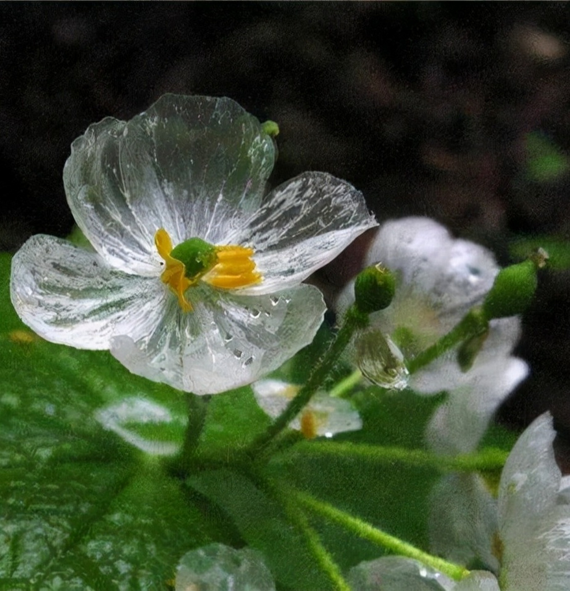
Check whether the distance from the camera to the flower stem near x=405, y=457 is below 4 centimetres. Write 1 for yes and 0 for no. 0
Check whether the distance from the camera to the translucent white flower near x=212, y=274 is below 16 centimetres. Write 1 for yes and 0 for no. 1
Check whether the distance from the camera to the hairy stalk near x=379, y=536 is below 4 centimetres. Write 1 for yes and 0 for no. 0
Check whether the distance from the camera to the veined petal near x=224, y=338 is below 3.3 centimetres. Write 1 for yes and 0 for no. 0
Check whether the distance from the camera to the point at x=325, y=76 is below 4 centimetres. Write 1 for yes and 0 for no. 0
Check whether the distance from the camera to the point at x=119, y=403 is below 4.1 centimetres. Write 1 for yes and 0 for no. 0
